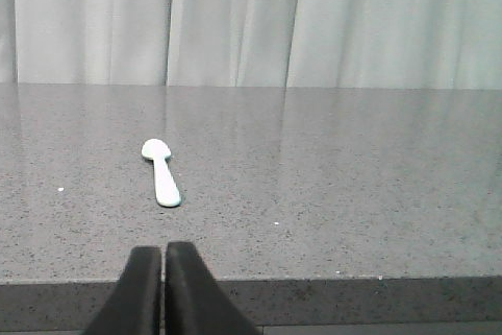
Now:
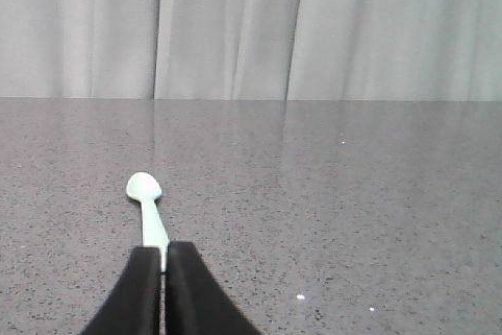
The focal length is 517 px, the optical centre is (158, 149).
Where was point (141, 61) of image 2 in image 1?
[154, 51]
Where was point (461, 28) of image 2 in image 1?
[447, 23]
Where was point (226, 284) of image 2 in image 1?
[219, 215]
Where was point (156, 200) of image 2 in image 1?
[166, 159]
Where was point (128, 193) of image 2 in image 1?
[143, 154]
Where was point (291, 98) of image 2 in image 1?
[289, 85]
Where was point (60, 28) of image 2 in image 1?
[83, 22]
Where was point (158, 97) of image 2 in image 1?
[170, 84]
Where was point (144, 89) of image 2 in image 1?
[157, 77]
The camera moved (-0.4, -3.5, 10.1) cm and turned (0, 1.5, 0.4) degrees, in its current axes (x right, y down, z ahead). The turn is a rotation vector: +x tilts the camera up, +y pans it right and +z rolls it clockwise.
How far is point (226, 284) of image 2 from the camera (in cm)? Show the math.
Match in image 1: (219, 215)
Lens distortion: small
With the camera's turn undone = (219, 215) rotated by (0, -1.5, -0.4) degrees = (206, 214)
Disparity in y = 214 − 284 = -70 px
Pixels from centre = 214 − 149 = 65 px
Depth = (focal length × move down − pixels from centre × move ahead) / disparity = (517 × (-3.5) − 65 × 10.1) / (-70) = (-1809.5 − 656.5) / (-70) = -2466 / (-70) = 35.2 cm
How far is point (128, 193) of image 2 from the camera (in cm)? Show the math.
Match in image 1: (143, 154)
Lens distortion: small
With the camera's turn undone = (143, 154) rotated by (0, -1.5, -0.4) degrees = (129, 154)
Disparity in y = 154 − 193 = -39 px
Pixels from centre = 154 − 149 = 5 px
Depth = (focal length × move down − pixels from centre × move ahead) / disparity = (517 × (-3.5) − 5 × 10.1) / (-39) = (-1809.5 − 50.5) / (-39) = -1860 / (-39) = 47.7 cm
